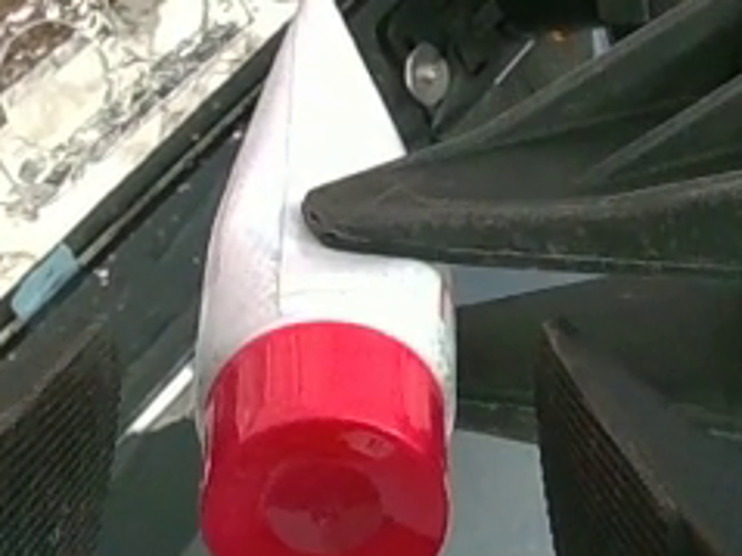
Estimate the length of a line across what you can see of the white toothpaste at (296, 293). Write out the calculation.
True span: about 3.1 cm
Opposite edges: (206, 293), (448, 293)
Span in the image = 448 - 206 = 242 px
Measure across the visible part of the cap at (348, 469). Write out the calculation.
True span: about 2.5 cm
Opposite edges: (206, 469), (448, 469)
Span in the image = 448 - 206 = 242 px
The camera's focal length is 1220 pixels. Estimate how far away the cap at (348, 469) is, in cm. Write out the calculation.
Distance from the camera = focal length * true span / span in the image = 1220 * 2.5 / 242 = 12.6 cm
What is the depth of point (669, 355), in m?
0.169
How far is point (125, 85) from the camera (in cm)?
37.1
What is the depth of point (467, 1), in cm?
62.9
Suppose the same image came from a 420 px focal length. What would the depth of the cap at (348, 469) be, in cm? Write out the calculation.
Distance from the camera = focal length * true span / span in the image = 420 * 2.5 / 242 = 4.3 cm
